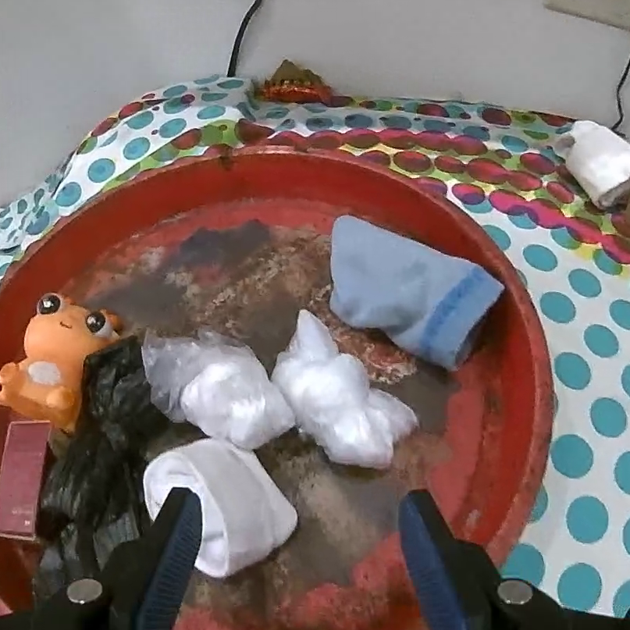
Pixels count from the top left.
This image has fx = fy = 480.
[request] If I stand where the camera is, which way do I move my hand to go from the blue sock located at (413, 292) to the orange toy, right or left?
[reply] Left.
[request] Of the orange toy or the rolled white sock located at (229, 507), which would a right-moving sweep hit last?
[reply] The rolled white sock.
